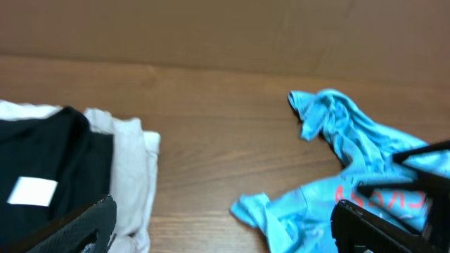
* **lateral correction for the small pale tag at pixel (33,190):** left
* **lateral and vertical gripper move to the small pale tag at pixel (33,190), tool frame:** 19.8cm to the left, 8.9cm down
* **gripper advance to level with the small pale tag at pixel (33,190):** 10.9cm
